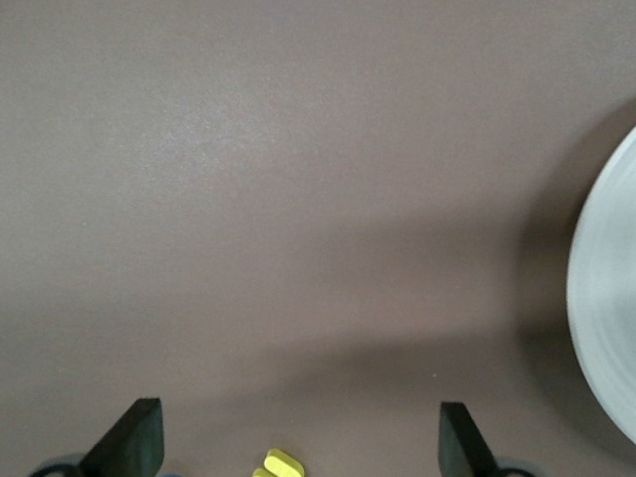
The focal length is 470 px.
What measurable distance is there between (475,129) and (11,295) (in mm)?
254

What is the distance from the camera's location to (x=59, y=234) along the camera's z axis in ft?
0.818

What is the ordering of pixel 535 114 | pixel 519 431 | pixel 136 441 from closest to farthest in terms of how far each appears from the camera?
pixel 136 441 < pixel 535 114 < pixel 519 431

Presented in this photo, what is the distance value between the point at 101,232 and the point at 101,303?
0.124 feet

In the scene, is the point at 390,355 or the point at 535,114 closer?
the point at 535,114

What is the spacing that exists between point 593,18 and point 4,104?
286 millimetres

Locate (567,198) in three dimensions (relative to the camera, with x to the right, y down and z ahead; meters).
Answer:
(0.117, -0.019, 0.217)

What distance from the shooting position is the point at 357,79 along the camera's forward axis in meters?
0.222

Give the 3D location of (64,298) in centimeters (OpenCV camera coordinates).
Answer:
(-13.4, 3.2, 25.4)

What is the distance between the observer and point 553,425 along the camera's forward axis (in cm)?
23.2

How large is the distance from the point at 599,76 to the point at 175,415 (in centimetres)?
27.0

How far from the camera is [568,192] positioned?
0.216m

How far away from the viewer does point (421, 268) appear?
0.754 ft

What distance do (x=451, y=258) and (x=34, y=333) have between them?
0.224 m

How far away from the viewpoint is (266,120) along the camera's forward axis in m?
0.229

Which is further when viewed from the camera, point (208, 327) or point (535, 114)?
point (208, 327)

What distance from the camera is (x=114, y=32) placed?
0.232m

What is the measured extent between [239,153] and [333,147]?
0.046 metres

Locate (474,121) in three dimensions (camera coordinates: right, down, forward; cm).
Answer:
(7.3, -5.5, 21.8)

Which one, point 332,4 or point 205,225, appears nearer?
point 332,4

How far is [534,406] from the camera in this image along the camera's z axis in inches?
9.13

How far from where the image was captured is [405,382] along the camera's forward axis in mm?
239

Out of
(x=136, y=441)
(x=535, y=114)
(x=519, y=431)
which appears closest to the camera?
(x=136, y=441)
